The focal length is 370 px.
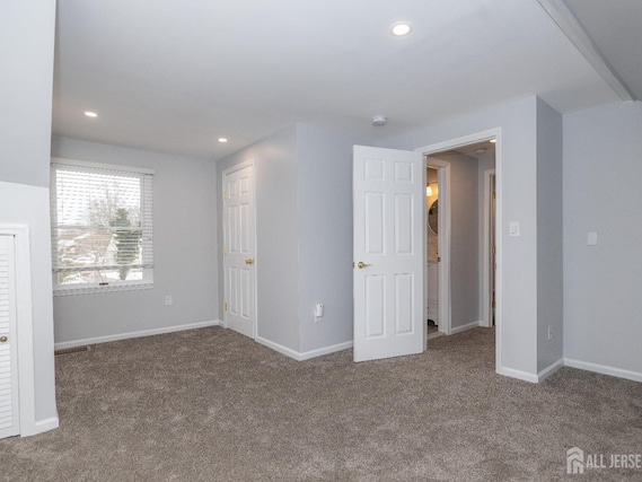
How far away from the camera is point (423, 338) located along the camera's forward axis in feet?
12.4

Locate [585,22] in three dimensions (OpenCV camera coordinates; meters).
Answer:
(1.33, -1.10, 1.88)

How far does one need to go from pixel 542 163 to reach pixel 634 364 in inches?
69.4

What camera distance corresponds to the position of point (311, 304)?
366cm

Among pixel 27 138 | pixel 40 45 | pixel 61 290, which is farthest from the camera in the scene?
pixel 61 290

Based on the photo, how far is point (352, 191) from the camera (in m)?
3.80

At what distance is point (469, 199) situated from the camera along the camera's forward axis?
4.75m

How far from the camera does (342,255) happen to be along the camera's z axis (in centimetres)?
391

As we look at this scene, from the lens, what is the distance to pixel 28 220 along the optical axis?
2.25 m

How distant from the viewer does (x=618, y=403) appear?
2535mm

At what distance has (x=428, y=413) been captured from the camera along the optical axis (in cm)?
244

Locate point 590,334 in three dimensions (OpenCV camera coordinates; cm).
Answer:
(231, 80, 318)

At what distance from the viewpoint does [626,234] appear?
9.79ft

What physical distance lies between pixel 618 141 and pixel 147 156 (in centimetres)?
480

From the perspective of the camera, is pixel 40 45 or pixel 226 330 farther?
pixel 226 330

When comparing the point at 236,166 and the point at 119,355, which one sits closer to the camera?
the point at 119,355

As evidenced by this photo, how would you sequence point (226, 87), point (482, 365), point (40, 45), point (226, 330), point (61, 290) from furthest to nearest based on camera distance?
point (226, 330) > point (61, 290) > point (482, 365) > point (226, 87) > point (40, 45)

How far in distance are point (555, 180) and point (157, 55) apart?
10.5 feet

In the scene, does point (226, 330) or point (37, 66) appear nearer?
point (37, 66)

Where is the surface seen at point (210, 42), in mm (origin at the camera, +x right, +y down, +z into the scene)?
(-613, -1103, 2087)

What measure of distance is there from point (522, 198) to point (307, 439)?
94.7 inches

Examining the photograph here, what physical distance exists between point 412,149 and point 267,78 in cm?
181

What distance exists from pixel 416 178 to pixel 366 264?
3.34ft
